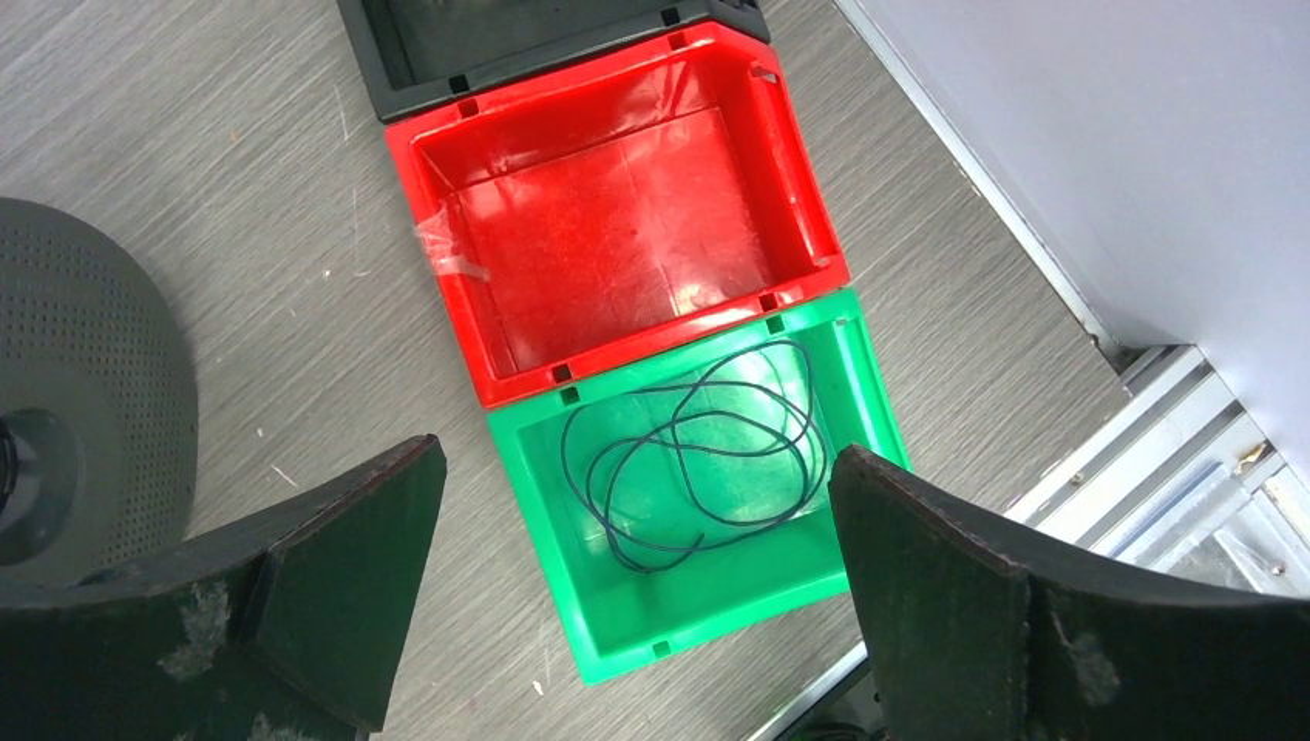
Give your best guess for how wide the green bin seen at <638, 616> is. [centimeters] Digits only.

11.8

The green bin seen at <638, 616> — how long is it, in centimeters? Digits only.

17.5

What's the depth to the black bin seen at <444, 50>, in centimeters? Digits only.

33.5

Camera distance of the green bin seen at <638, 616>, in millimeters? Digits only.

300

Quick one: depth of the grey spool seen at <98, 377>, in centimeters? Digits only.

26.2

